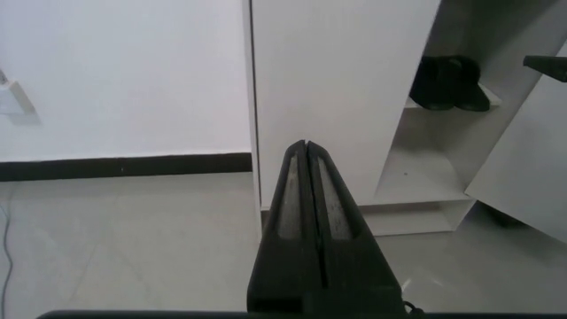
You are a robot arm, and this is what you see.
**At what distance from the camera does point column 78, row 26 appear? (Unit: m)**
0.504

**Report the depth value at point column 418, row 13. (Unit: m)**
0.320

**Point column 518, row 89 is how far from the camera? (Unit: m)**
0.440

